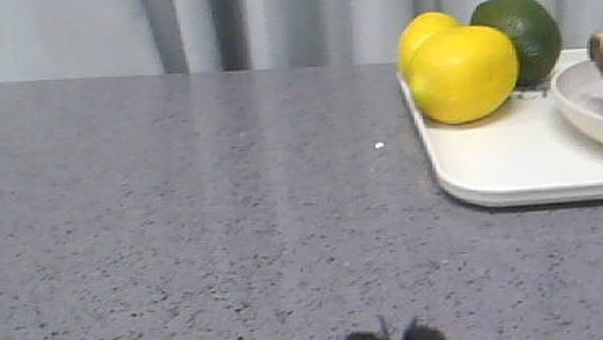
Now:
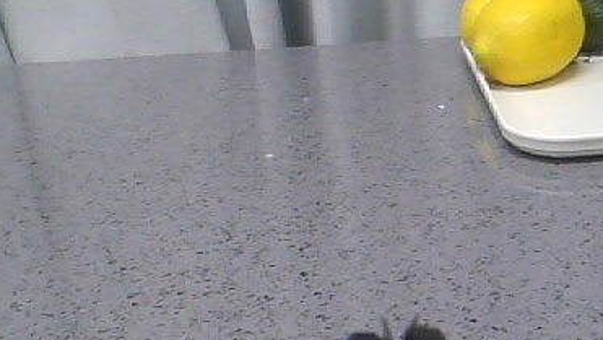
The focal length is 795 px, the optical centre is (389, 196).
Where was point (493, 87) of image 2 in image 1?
[430, 126]
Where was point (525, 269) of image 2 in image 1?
[461, 333]
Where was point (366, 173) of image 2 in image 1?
[304, 221]
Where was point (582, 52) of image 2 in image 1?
[516, 88]
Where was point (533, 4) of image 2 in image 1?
[468, 46]
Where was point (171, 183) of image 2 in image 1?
[103, 230]
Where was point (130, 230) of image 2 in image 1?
[61, 286]
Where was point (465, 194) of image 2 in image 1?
[402, 247]
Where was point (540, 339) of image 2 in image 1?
out of view
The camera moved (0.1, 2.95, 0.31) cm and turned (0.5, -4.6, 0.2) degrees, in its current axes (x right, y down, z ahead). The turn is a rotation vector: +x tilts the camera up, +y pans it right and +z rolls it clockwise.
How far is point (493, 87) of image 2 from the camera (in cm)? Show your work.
Same point in image 1: (430, 126)
Lens distortion: small
Corrected for the turn = (430, 126) rotated by (-0.5, 4.6, -0.2) degrees = (494, 132)
Parallax in y = 132 - 87 = 45 px
Pixels from centre = 132 - 196 = -64 px
Depth = (focal length × move down - pixels from centre × move ahead) / parallax = (795 × 2.95 - (-64) × 0.31) / 45 = (2345.25 - (-19.84)) / 45 = 2365.09 / 45 = 52.6 cm
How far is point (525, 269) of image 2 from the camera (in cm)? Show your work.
Same point in image 1: (461, 333)
Lens distortion: small
Corrected for the turn = (461, 333) rotated by (-0.5, 4.6, -0.2) degrees = (527, 341)
Parallax in y = 341 - 269 = 72 px
Pixels from centre = 341 - 196 = 145 px
Depth = (focal length × move down - pixels from centre × move ahead) / parallax = (795 × 2.95 - 145 × 0.31) / 72 = (2345.25 - 44.95) / 72 = 2300.3 / 72 = 31.9 cm
